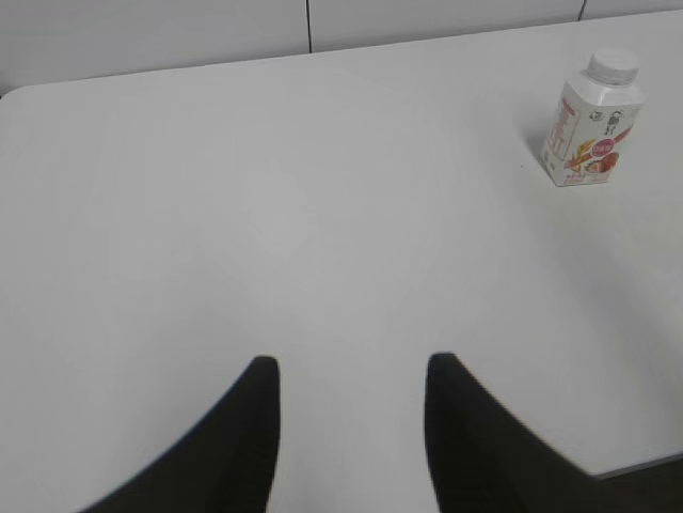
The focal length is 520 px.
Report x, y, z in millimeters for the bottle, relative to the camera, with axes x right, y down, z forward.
(201, -106, 410)
